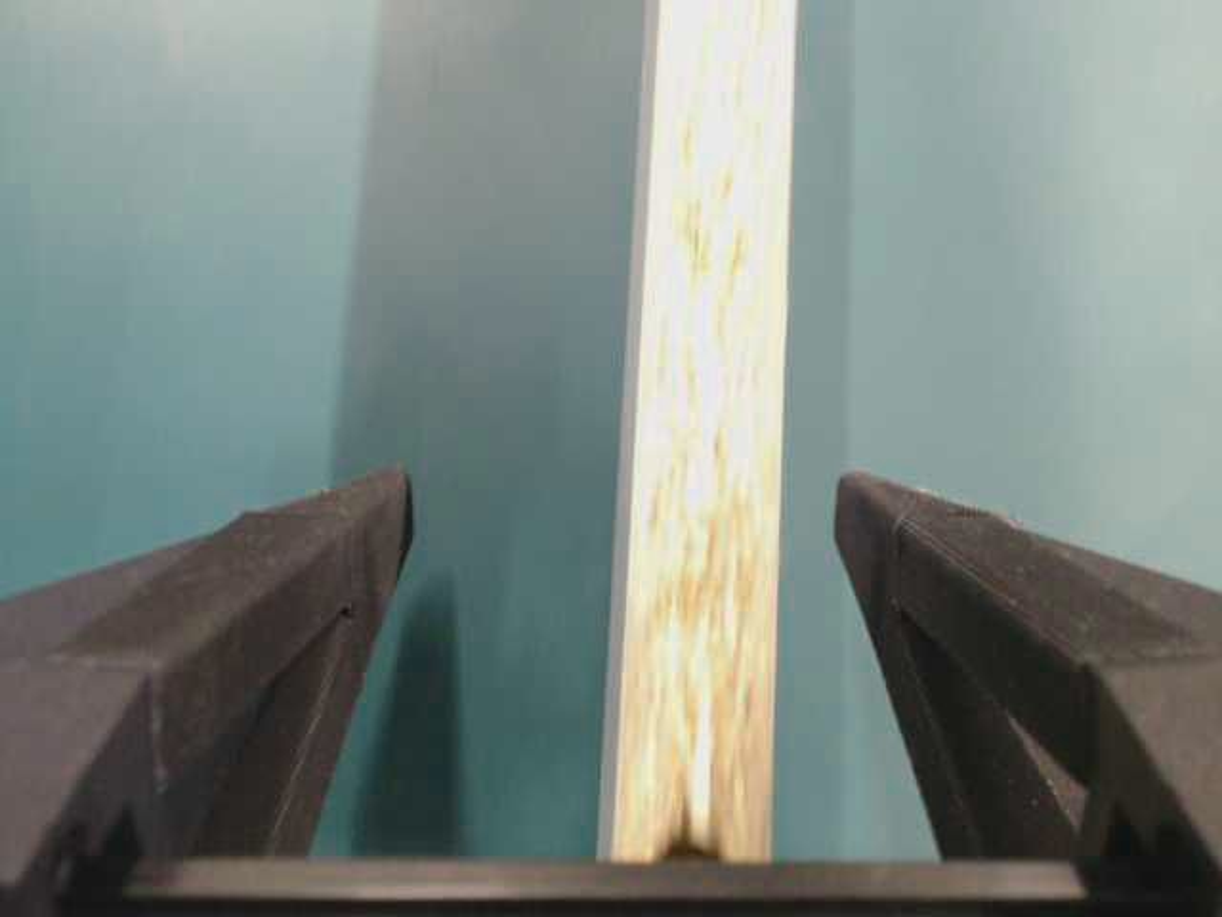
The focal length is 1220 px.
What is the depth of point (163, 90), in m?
0.194
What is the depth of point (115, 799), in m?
0.073
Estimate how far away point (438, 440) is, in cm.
18.5
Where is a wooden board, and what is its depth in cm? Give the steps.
Position in the image: (701, 442)
Edge pixels: (633, 427), (782, 432)
Apparent size = √((782 − 633)² + (432 − 427)²) = 149 px
Physical size ≈ 1.7 cm
Distance from the camera = focal length × physical size / apparent size = 1220 × 1.7 / 149 = 13.9 cm
